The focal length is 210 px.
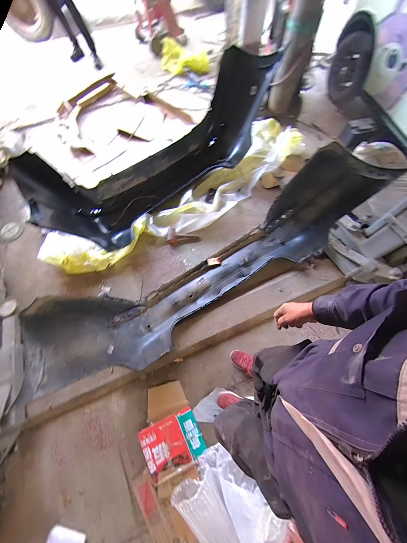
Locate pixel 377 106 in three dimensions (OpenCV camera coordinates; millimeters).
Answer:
(1559, -1479, 1927)

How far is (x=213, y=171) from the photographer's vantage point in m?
1.91

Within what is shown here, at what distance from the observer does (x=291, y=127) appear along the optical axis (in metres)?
2.10

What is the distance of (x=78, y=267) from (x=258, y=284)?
4.614ft

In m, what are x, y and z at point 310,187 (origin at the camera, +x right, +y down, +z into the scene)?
(0.735, -0.572, 1.446)

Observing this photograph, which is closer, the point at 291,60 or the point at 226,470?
the point at 226,470

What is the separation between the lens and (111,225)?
161.3 cm

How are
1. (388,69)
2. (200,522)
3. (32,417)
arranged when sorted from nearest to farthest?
(200,522), (32,417), (388,69)

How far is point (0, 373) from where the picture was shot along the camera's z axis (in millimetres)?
1269

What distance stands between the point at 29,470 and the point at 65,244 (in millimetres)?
1429

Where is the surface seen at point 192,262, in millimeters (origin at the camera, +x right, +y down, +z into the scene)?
(-89, -72, 1649)

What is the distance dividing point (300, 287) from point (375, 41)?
2173 mm

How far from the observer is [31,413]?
122.9cm

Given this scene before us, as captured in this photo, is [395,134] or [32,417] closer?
[32,417]

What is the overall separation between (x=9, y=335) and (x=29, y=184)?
101.8 cm

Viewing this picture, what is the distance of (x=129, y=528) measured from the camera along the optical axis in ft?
3.44

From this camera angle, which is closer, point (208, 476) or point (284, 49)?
point (208, 476)

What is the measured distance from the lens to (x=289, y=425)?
293mm

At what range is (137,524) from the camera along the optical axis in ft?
3.46

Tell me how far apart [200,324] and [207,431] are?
2.084 ft

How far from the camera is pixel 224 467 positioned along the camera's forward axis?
3.606ft

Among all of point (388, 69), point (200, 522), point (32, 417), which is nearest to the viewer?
point (200, 522)

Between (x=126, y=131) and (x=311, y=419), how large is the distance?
2.78 meters
